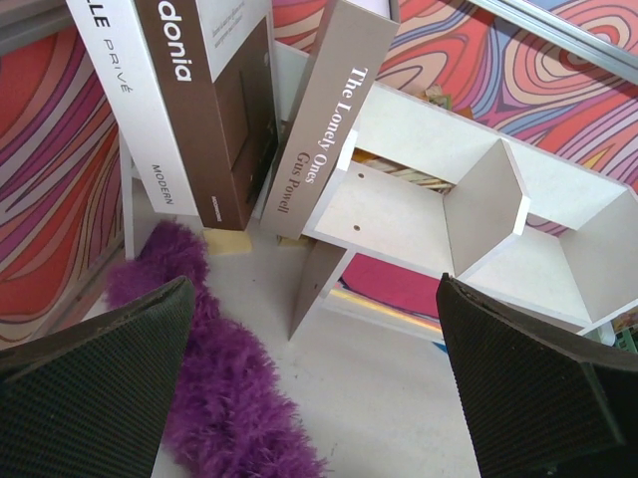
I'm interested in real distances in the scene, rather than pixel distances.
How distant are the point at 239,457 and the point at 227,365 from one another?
0.298 feet

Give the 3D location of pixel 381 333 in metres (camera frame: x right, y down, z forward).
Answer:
(0.105, 0.161, 0.666)

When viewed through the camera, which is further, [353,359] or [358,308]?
[353,359]

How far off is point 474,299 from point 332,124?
0.212 meters

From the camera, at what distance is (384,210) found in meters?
0.479

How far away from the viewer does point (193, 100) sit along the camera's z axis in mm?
272

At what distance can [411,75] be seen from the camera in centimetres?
70.0

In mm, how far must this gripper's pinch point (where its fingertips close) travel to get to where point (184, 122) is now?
198

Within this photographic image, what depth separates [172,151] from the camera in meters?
0.307

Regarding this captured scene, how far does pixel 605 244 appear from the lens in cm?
49.0

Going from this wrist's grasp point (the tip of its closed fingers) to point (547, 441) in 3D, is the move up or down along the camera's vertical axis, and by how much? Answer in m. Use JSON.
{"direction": "down", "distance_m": 0.023}

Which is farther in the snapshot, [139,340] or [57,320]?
[57,320]

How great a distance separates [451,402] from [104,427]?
0.638 m

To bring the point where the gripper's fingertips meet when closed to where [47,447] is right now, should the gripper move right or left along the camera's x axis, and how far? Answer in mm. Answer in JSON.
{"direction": "left", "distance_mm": 47}

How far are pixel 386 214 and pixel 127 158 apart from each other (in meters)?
0.288

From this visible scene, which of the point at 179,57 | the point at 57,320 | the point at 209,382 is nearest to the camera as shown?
the point at 179,57

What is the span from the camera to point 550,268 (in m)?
0.516

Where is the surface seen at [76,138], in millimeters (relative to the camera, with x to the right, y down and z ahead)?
(-286, -117, 457)

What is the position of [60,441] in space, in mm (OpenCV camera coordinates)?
(-48, 38, 72)

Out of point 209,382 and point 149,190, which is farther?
point 209,382

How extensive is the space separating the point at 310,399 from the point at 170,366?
0.470 m

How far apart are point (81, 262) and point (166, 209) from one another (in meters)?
0.328

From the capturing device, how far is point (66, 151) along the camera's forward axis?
17.66 inches

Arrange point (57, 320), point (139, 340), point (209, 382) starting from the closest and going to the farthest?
point (139, 340) < point (209, 382) < point (57, 320)

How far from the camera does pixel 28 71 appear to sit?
13.76 inches

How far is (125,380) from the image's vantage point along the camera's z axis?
9.5cm

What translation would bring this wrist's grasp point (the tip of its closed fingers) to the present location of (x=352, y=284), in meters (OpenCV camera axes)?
(0.046, 0.044, 0.381)
